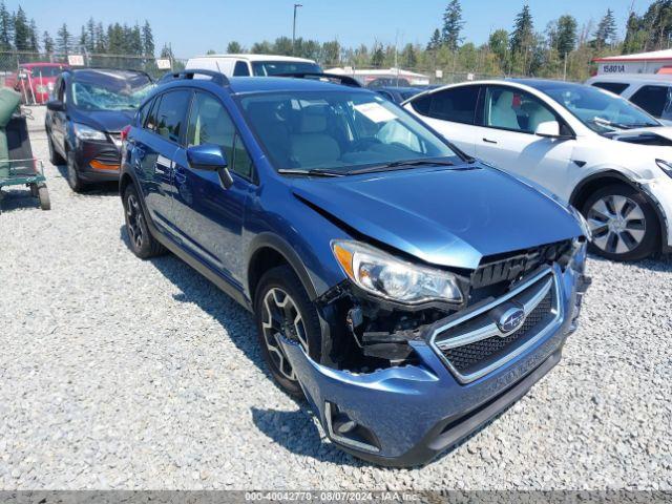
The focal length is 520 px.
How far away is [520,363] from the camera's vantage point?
2.39m

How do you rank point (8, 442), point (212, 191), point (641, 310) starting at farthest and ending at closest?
point (641, 310), point (212, 191), point (8, 442)

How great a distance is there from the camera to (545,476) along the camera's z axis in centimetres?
251

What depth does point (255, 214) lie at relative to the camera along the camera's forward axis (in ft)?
9.73

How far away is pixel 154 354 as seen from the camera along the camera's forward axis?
3531mm

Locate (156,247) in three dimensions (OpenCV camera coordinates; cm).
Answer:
(-178, -5, 513)

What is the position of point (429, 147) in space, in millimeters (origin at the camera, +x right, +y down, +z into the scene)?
(682, -758, 3742)

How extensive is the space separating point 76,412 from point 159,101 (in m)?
2.92

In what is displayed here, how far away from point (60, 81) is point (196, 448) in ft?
28.5

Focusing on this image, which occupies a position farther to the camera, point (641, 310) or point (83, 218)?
point (83, 218)

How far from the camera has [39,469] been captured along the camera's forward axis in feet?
8.29

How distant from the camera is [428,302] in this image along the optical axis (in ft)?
7.18

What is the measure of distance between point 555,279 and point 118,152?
22.5 feet

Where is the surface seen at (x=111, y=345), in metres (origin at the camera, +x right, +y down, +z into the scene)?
(-1.59, 0.66, 3.65)

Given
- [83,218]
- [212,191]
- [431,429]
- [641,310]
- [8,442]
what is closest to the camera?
[431,429]

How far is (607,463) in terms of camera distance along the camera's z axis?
102 inches

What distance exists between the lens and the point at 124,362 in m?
3.43

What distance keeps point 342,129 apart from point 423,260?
5.46 feet

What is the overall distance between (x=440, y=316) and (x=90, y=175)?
6991 mm

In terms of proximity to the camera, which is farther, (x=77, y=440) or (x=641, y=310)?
(x=641, y=310)

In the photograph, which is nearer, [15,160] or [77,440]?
[77,440]

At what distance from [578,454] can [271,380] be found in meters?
1.76

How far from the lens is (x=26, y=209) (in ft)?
24.1
